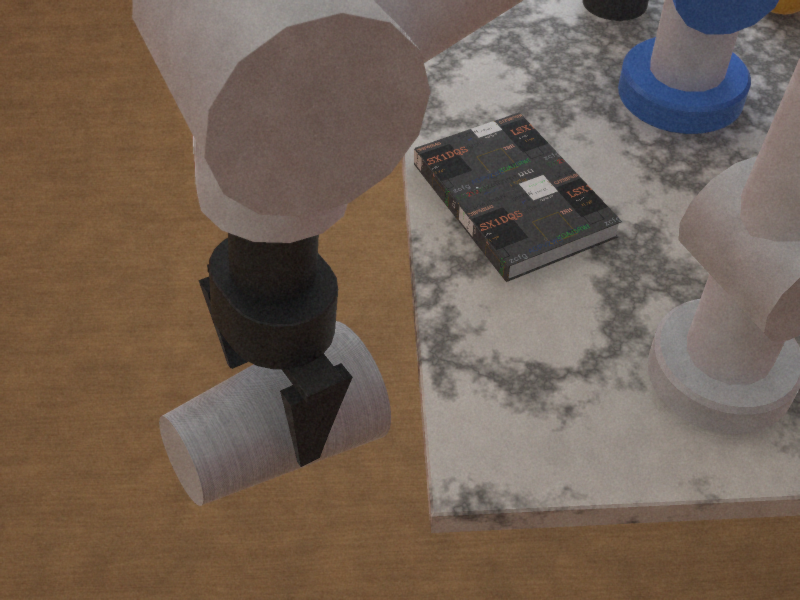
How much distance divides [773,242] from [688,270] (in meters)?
0.235

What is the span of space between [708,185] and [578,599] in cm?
89.4

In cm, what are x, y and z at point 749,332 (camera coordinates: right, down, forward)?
(24.9, 2.3, 68.6)

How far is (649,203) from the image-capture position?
913 millimetres

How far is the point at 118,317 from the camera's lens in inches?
68.48

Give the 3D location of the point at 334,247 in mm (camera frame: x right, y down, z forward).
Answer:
(-126, -101, 1852)

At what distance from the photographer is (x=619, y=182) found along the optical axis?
0.932 metres

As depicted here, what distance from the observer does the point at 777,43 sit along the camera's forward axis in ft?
3.545

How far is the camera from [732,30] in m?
0.895

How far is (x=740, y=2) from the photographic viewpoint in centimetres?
87.2

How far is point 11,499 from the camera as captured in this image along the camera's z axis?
150.1cm

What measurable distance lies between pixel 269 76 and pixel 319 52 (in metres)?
0.019

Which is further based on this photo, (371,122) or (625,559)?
(625,559)

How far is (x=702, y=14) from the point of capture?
88.2 cm

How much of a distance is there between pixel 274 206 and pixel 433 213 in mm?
544

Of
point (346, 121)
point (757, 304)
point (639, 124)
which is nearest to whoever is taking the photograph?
point (346, 121)
